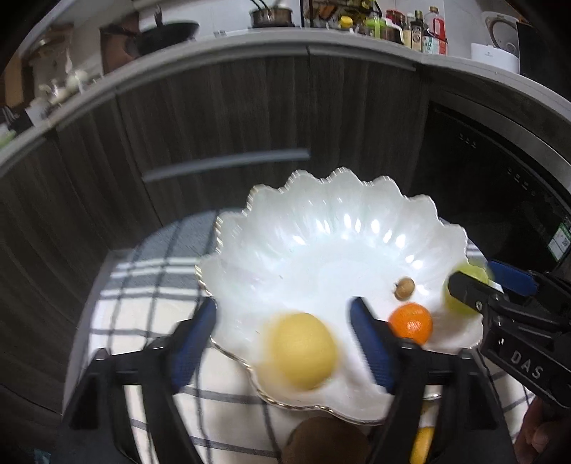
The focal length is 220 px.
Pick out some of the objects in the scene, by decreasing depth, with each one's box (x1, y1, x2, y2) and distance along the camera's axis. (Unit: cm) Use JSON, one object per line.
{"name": "white scalloped bowl", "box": [197, 168, 482, 424], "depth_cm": 27.7}
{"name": "orange tangerine", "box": [388, 303, 433, 345], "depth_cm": 15.7}
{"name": "yellow round fruit", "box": [269, 313, 338, 390], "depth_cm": 14.4}

